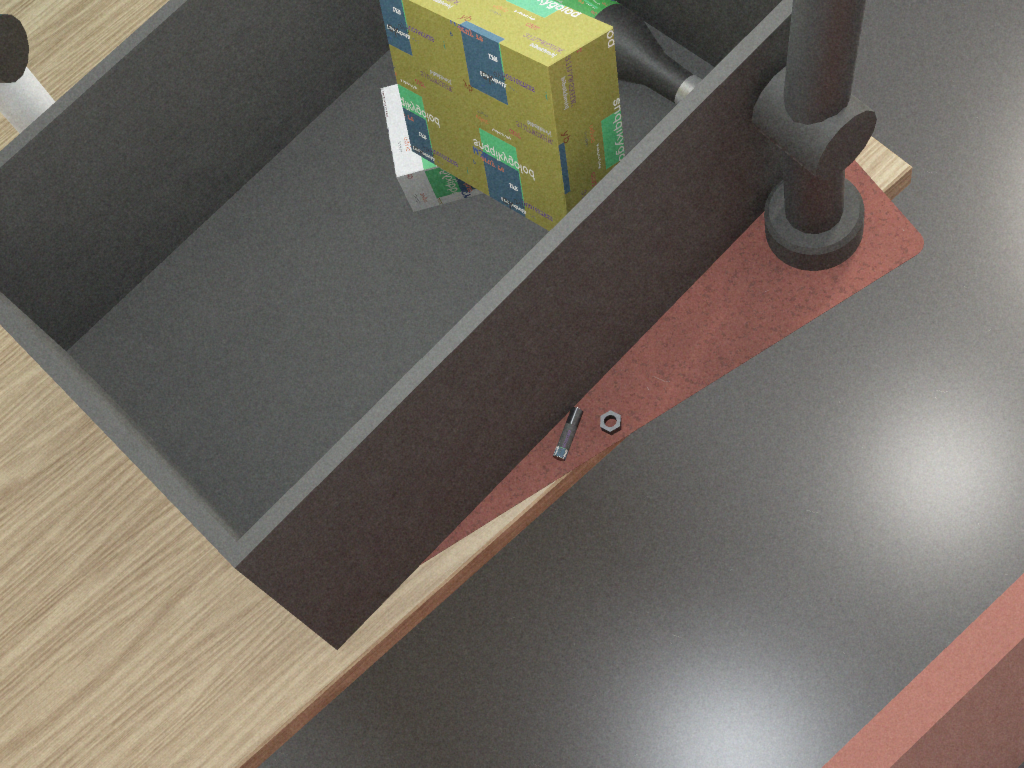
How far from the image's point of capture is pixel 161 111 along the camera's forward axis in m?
1.180

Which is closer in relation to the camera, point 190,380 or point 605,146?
point 605,146

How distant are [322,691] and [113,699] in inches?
6.80

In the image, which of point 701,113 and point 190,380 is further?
point 190,380

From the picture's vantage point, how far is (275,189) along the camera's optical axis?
1303 millimetres

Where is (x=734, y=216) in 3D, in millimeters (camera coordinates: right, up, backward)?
(181, 136, -1160)

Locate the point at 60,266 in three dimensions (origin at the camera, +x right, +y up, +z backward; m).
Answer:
(-0.381, 0.099, -1.204)

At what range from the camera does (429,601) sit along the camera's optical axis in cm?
112.4

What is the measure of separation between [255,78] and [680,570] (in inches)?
41.64

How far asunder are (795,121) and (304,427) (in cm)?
47.3

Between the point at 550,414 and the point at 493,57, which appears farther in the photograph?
the point at 550,414

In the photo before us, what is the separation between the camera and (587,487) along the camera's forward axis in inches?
82.91

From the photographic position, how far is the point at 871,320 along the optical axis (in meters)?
2.128

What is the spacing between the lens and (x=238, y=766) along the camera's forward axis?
3.583 feet

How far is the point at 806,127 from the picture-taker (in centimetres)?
101.1

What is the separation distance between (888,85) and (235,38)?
1.392 meters

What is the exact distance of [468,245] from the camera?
1.239 metres
